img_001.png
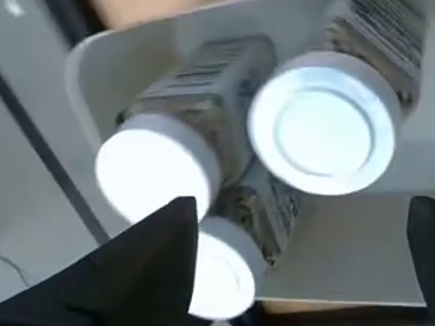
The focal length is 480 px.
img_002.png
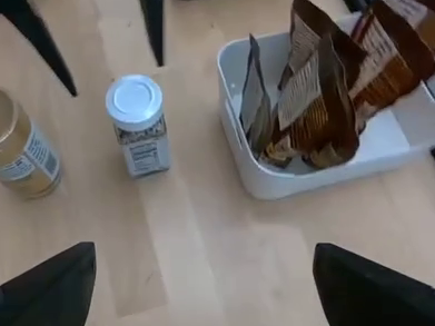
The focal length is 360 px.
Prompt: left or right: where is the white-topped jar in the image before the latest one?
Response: Right.

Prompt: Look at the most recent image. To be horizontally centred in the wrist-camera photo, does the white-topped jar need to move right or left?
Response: Right.

